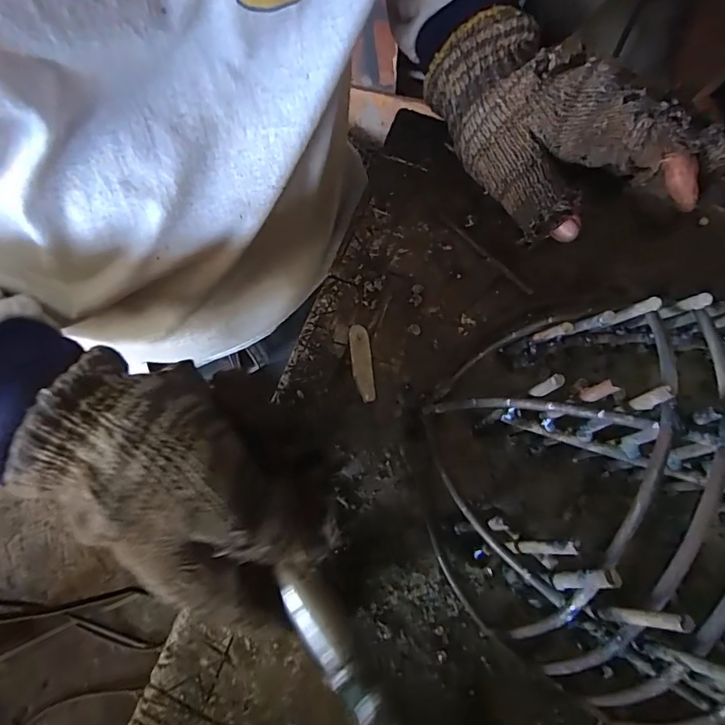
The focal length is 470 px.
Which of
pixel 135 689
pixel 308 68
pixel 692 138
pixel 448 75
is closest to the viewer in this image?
pixel 308 68

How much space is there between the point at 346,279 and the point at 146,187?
5.17 inches

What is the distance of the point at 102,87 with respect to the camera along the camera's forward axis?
178mm

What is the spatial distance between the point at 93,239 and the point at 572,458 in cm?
27.8

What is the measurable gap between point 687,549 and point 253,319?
0.836 feet

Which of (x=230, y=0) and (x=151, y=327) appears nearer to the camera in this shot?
(x=230, y=0)

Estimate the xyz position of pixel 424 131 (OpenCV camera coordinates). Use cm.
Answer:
(4.3, -16.0, 32.8)

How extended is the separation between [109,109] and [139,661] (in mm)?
1193

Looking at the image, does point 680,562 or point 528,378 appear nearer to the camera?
point 680,562

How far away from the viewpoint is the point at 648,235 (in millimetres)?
325

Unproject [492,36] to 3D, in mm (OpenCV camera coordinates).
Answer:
(76, -191, 278)

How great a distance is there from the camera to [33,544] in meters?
1.098

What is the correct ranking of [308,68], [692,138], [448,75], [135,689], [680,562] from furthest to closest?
[135,689], [448,75], [692,138], [308,68], [680,562]

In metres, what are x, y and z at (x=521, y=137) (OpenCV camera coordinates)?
(0.090, -0.128, 0.269)

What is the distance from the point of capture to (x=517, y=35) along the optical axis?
0.919ft

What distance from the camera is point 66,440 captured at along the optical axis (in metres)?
0.174

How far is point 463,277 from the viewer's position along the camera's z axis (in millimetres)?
308

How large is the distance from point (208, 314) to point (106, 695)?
112.1cm

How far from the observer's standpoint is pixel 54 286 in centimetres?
22.8

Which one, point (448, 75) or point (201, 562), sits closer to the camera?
point (201, 562)

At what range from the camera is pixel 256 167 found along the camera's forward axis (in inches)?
8.70

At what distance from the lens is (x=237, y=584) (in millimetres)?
189

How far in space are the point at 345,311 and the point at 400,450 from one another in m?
0.093
